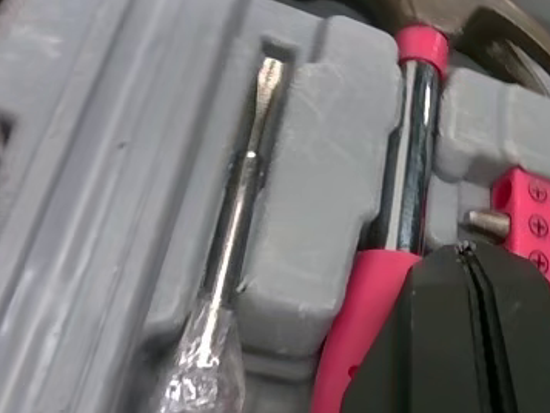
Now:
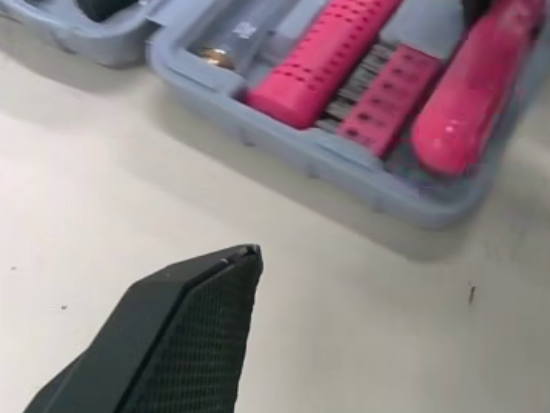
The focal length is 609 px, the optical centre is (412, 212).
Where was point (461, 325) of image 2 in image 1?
out of view
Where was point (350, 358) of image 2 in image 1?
out of view
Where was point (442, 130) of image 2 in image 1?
out of view
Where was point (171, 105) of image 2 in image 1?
out of view
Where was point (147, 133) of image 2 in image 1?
out of view
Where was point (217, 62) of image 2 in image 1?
out of view
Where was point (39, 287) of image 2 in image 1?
out of view
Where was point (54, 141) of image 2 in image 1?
out of view
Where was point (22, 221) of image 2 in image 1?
out of view
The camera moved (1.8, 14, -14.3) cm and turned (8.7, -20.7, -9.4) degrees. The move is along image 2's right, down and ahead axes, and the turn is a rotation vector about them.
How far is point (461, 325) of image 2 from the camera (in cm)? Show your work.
Match in image 1: out of view, so can't triangulate
Depth ≈ 17.6 cm
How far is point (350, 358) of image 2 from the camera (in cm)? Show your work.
Match in image 1: out of view, so can't triangulate
Depth ≈ 16.9 cm
